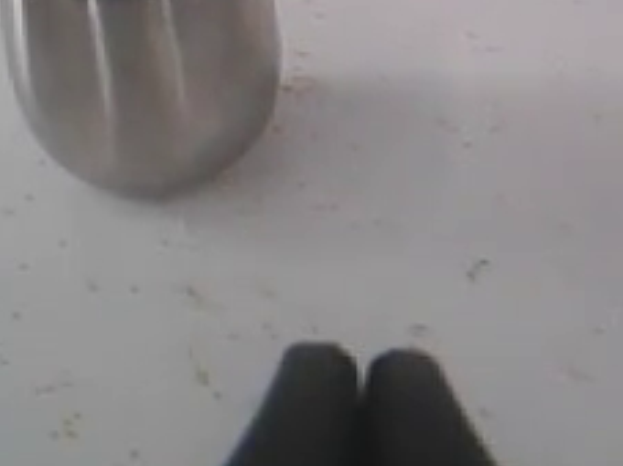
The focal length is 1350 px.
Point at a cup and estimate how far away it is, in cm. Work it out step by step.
Pixel: (138, 37)
Edges: (6, 48), (272, 6)
Span in the image = sqrt((272 - 6)^2 + (48 - 6)^2) = 269 px
Physical span: about 7.4 cm
Distance from the camera = focal length * physical span / span in the image = 1350 * 7.4 / 269 = 37.1 cm
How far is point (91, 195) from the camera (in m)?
0.40
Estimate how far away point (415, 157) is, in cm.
39.9
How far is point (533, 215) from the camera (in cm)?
37.7
